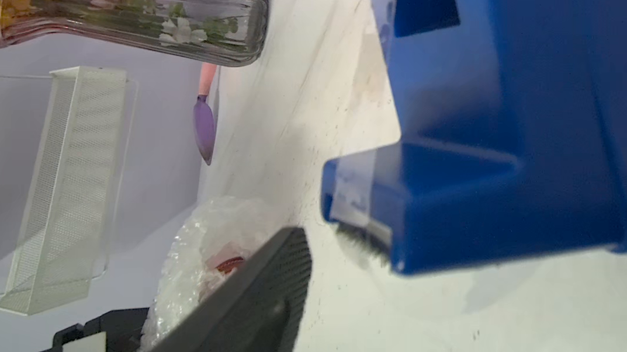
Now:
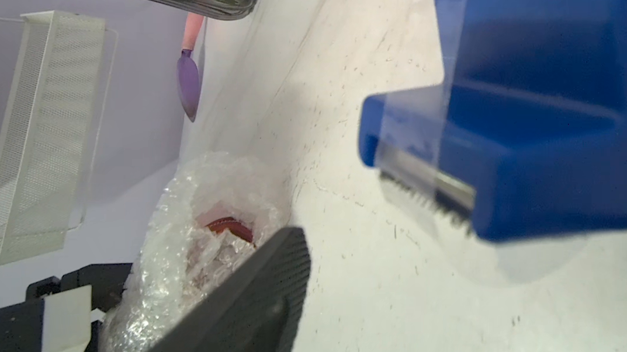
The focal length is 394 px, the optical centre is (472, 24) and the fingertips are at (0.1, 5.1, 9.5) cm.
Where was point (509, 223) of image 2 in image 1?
[415, 258]
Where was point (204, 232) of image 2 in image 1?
[213, 274]
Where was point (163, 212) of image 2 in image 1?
[174, 260]
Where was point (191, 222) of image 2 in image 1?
[201, 266]
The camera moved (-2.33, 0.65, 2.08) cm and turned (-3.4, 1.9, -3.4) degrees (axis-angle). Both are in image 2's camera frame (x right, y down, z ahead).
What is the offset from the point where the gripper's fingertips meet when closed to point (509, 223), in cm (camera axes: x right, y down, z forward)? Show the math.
Same point in image 1: (415, 258)
Lens distortion: small
With the camera's turn undone = (415, 258) rotated by (3.4, -1.9, 3.4) degrees = (391, 225)
Parallax in x = 391 − 509 = -118 px
Pixels from centre = 391 − 472 = -81 px
Depth = (focal length × move right − pixels from centre × move ahead) / parallax = (394 × (-2.33) − (-81) × 2.08) / (-118) = (-918.02 − (-168.48)) / (-118) = -749.54 / (-118) = 6.4 cm
Right of the camera ≈ 0.6 cm
Down from the camera ≈ 3.0 cm
Offset = (right, down, depth) − fingertips = (0.6, 3.0, 6.4) − (0.1, 5.1, 9.5) = (0.5, -2.1, -3.1) cm
Is that point where the fingertips would close? no
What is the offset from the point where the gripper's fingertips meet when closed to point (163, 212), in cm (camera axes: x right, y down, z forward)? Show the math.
Same point in image 1: (174, 260)
Lens distortion: small, but non-square pixels can throw off triangulation
Depth by eye ≈ 25.3 cm
Right of the camera ≈ -19.9 cm
Down from the camera ≈ 11.3 cm
Offset = (right, down, depth) − fingertips = (-19.9, 11.3, 25.3) − (0.1, 5.1, 9.5) = (-20.0, 6.2, 15.8) cm
Is that point where the fingertips would close? no
